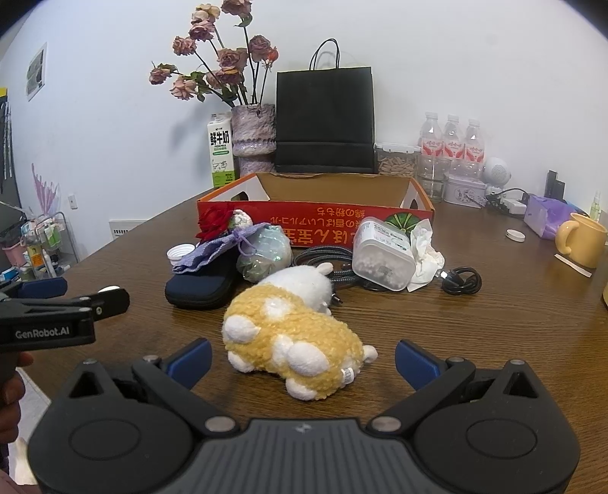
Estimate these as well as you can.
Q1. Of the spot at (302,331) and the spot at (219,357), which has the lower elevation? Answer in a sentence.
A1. It's the spot at (219,357).

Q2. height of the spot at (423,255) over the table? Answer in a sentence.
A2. It's 0.029m up.

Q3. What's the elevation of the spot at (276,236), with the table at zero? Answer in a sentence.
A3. Its height is 0.054m.

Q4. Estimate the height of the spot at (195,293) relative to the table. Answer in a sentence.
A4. It's 0.022m up.

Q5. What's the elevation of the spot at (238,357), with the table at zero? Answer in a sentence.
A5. It's 0.023m up.

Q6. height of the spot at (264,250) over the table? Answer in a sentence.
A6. It's 0.048m up.

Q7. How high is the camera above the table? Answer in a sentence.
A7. It's 0.169m up.

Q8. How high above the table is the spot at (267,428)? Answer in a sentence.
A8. Its height is 0.113m.

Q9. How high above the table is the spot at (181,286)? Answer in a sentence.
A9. Its height is 0.025m.

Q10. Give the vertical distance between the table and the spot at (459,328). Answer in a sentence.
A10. Its height is 0.000m.

